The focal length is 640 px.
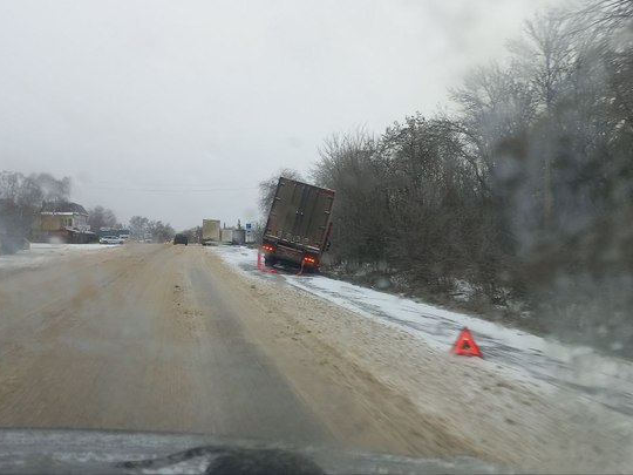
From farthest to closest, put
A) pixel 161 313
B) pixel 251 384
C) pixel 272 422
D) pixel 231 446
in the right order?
1. pixel 161 313
2. pixel 251 384
3. pixel 272 422
4. pixel 231 446

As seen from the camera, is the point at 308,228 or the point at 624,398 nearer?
the point at 624,398

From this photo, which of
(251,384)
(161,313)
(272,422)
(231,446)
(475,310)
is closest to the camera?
(231,446)

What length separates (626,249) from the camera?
966 cm

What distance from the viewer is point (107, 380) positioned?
266 inches

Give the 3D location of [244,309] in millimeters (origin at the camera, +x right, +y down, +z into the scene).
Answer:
(-1527, 1514, 13560)

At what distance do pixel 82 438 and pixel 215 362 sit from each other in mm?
3223

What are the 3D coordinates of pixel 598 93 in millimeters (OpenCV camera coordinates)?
(6984, -3573, 16029)

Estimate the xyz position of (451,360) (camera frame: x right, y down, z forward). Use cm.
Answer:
(178, 162, 850)

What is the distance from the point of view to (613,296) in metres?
9.90

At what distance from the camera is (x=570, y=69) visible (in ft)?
61.5

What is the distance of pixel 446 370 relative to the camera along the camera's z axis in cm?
785

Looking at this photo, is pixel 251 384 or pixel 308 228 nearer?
pixel 251 384

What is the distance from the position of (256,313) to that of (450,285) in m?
6.85

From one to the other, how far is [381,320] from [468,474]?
8489 millimetres

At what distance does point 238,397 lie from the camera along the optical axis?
624cm

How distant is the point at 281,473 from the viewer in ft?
12.7

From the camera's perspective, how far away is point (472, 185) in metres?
24.1

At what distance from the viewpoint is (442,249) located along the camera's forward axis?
17.9 meters

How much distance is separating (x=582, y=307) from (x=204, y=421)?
25.2 feet

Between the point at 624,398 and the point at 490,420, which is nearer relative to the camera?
the point at 490,420

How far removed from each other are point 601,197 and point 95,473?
13.5 metres

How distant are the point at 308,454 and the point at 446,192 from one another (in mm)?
16772
